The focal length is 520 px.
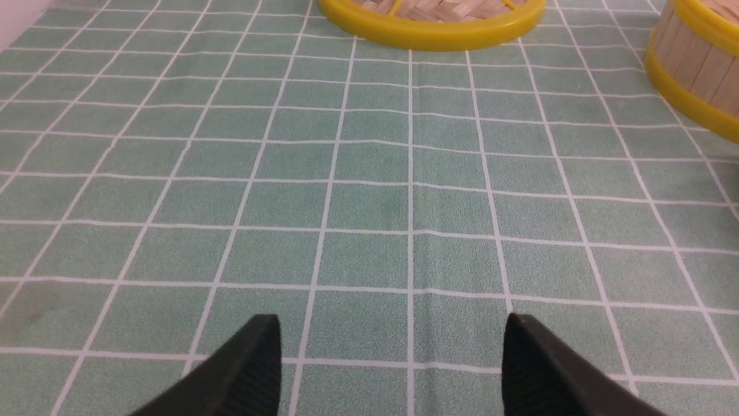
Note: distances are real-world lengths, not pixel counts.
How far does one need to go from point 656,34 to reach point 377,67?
23.4cm

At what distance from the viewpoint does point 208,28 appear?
47.7 cm

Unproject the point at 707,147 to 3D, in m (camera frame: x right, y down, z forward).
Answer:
(0.236, -0.048, 0.371)

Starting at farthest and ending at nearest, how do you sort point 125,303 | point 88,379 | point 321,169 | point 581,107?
point 581,107
point 321,169
point 125,303
point 88,379

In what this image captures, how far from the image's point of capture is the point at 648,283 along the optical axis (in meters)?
0.279

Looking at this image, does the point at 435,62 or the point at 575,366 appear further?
the point at 435,62

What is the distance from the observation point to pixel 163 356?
23.8cm

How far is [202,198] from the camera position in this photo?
0.314m

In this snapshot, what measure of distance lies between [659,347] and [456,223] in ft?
0.391

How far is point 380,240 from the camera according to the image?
0.294 m

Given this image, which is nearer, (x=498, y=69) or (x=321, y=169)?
(x=321, y=169)

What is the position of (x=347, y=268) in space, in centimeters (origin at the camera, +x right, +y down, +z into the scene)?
(-1.4, 2.9, 27.9)

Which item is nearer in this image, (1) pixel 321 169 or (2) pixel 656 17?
(1) pixel 321 169

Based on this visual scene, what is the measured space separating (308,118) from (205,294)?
0.538ft

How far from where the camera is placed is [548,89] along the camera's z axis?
423 millimetres

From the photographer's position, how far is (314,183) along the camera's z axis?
327 millimetres

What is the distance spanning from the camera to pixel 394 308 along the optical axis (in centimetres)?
26.1

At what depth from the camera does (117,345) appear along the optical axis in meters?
0.241

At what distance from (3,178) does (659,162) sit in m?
0.422

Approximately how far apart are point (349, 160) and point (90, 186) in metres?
0.159

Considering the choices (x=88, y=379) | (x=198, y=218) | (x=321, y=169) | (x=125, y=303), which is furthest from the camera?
(x=321, y=169)

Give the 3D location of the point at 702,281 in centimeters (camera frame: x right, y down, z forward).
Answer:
(17.7, 3.6, 28.2)

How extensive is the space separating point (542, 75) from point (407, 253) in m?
0.238
